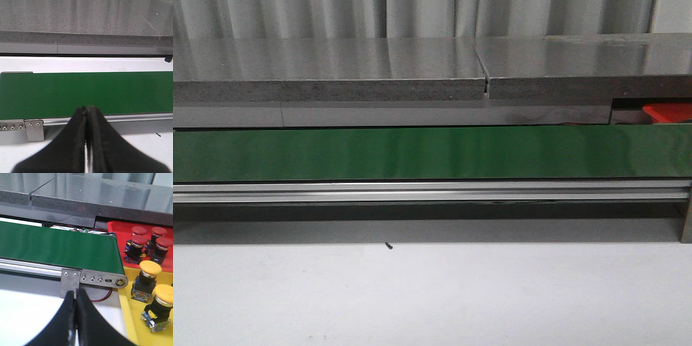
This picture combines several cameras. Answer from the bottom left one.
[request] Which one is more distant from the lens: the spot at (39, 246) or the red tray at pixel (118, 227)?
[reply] the red tray at pixel (118, 227)
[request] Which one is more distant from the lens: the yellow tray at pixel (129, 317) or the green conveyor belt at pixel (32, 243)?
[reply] the green conveyor belt
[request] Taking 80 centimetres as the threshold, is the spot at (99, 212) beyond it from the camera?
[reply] no
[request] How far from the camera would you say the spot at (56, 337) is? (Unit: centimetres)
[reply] 6.5 centimetres
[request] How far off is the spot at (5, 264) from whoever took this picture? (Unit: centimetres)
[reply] 29.9 centimetres
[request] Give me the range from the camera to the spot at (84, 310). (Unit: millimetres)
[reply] 86 millimetres
